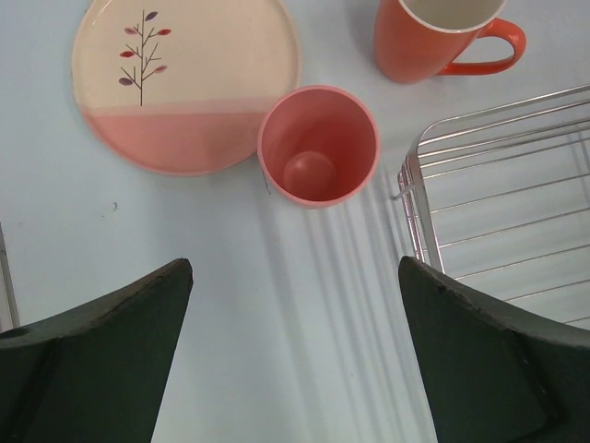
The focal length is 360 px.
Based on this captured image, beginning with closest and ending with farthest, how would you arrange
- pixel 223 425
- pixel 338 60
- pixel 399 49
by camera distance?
pixel 399 49 < pixel 223 425 < pixel 338 60

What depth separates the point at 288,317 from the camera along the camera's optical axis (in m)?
0.325

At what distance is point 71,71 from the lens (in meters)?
0.328

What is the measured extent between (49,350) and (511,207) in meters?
0.366

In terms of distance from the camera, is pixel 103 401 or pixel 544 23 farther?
pixel 544 23

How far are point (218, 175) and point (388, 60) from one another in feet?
0.593

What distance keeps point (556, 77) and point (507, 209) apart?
138mm

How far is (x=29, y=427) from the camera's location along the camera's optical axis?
2.56 inches

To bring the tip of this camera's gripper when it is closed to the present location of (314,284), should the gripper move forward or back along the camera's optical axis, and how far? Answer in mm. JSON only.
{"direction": "forward", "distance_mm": 178}

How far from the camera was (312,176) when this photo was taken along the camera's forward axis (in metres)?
0.332

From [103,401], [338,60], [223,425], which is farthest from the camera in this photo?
[338,60]

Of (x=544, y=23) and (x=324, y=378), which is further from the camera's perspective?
(x=544, y=23)

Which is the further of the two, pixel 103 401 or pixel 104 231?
pixel 104 231

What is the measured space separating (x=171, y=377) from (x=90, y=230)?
152 millimetres

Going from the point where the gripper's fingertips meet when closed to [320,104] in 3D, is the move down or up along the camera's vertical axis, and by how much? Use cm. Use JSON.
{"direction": "up", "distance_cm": 10.1}

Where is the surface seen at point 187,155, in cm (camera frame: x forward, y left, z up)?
(32.6, 10.0, 6.2)

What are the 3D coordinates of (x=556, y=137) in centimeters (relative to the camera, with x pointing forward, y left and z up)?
(34.0, -24.6, 8.2)

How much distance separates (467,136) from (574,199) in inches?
4.62

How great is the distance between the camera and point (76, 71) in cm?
32.7

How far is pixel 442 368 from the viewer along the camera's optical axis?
0.106m

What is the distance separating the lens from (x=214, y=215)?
329mm

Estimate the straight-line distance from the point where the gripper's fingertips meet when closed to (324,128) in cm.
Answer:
16.6

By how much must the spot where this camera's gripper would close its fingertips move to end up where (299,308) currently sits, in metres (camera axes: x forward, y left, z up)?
(0.176, -0.003, -0.058)

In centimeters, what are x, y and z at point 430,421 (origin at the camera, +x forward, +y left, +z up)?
(32.2, -12.0, -17.7)

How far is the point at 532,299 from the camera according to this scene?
330 mm

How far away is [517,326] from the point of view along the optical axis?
0.077 m

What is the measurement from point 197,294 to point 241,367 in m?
0.076
